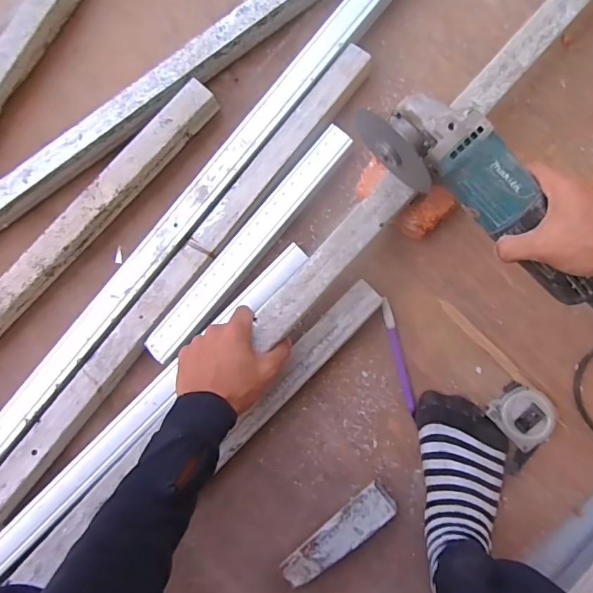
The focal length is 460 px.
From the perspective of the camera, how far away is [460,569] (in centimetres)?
42.4

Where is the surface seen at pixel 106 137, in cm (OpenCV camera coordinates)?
(-23.0, -19.7, 55.7)

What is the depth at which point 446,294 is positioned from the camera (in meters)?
0.553

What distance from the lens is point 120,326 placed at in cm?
54.9

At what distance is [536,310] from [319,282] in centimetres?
27.6

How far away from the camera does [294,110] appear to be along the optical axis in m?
0.540

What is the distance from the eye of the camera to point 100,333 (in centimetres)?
55.1

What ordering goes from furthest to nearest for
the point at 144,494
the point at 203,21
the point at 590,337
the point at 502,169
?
the point at 203,21
the point at 590,337
the point at 502,169
the point at 144,494

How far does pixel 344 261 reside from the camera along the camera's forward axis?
47.5 centimetres

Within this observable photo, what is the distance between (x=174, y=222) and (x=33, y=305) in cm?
21.4

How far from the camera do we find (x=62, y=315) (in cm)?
61.4

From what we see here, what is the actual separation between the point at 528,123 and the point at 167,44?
481 millimetres

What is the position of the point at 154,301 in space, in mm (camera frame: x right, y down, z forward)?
(-165, 3, 545)

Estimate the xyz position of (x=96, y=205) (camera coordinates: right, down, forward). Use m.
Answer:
(-0.236, -0.112, 0.548)

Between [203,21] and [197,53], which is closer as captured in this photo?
[197,53]

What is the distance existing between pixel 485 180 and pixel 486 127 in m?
0.046

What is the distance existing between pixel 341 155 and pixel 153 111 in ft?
0.777

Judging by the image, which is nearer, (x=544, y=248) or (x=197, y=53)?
(x=544, y=248)

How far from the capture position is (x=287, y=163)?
0.538 meters

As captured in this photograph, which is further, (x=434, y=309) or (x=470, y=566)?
(x=434, y=309)

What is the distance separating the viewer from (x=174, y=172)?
0.595m

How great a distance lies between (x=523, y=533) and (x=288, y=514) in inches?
10.75

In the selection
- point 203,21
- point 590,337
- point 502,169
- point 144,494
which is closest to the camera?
point 144,494
